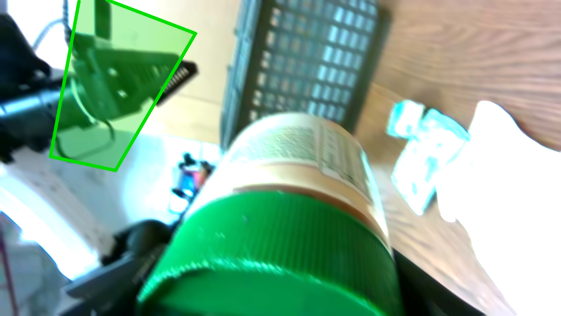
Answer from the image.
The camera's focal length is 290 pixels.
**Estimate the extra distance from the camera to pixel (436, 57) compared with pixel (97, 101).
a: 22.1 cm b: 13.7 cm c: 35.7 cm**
b

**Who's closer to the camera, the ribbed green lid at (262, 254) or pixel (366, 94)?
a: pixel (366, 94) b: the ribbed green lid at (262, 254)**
b

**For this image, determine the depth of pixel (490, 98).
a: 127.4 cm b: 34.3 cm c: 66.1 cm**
b

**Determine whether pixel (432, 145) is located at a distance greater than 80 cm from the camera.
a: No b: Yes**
a

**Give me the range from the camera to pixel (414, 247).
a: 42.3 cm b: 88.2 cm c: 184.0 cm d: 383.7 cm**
a

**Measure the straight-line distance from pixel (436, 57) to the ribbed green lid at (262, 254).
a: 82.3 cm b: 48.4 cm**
b

